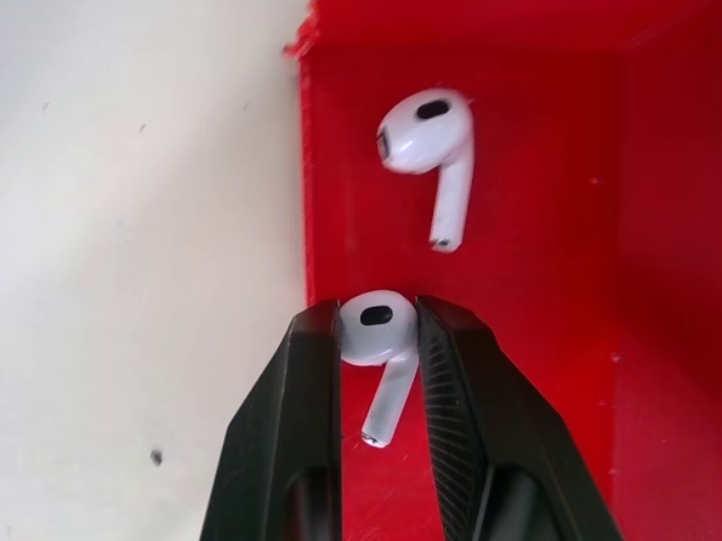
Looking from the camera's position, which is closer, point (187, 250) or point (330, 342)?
point (330, 342)

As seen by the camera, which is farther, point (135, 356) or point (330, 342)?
point (135, 356)

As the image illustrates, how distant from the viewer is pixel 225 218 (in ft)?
0.353

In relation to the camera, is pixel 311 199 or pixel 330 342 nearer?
pixel 330 342

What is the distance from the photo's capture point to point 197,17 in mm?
102

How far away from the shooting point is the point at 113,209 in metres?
0.106

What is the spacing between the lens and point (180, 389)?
11.4 cm

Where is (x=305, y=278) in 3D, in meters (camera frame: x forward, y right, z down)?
(0.110, -0.013, 0.002)

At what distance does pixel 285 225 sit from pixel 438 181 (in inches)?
1.39

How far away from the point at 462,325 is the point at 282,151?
56mm

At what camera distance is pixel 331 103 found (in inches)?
4.10

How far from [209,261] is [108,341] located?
31mm

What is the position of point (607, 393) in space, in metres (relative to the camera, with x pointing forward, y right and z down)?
(0.126, 0.065, 0.032)

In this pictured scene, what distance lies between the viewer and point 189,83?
10.3 centimetres

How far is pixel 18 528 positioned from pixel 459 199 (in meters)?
0.132

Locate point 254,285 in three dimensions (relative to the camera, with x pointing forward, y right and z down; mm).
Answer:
(110, -25, 3)

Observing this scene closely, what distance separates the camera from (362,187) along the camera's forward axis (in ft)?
0.353

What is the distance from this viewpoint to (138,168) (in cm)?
10.5

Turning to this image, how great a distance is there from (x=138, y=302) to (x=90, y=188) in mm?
28

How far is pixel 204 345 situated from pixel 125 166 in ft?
0.145

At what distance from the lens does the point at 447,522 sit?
2.92 inches
